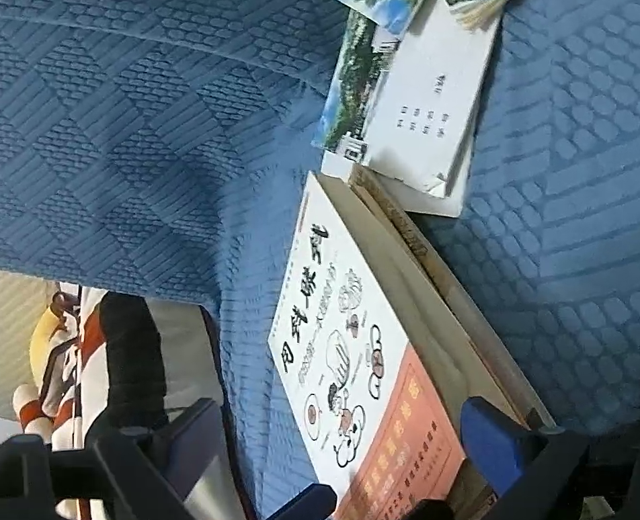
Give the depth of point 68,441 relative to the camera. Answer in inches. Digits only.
30
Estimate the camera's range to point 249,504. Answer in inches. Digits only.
19
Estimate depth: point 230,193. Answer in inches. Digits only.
22
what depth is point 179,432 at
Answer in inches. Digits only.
4
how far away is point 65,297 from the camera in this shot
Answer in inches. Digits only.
51
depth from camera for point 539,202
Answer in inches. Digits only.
8
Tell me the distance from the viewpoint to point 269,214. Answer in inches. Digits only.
20
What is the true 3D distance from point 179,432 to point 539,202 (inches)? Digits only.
7
